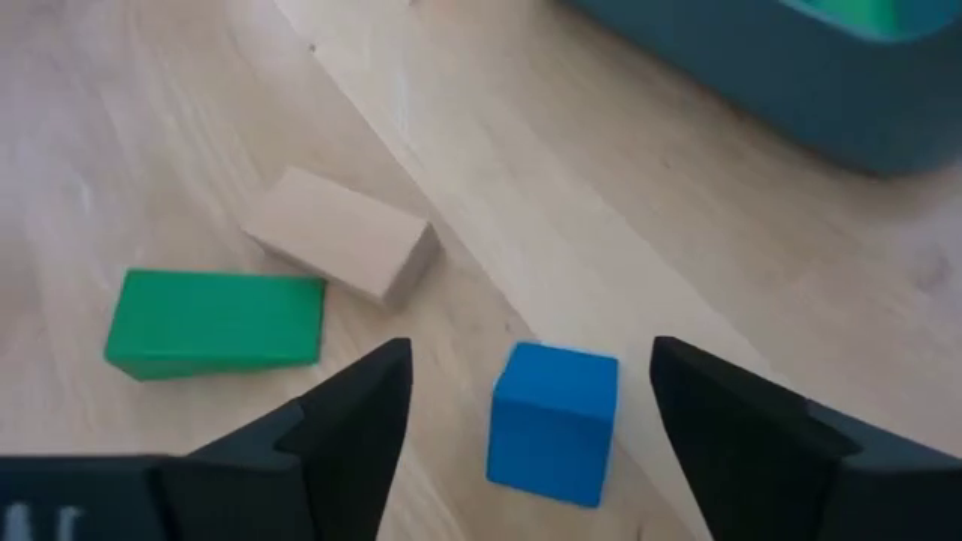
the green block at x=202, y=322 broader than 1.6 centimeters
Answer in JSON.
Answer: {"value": true}
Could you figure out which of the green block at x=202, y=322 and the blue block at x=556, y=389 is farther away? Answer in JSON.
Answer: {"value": "green block"}
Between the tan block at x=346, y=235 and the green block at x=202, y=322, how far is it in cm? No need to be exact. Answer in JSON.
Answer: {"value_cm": 5}
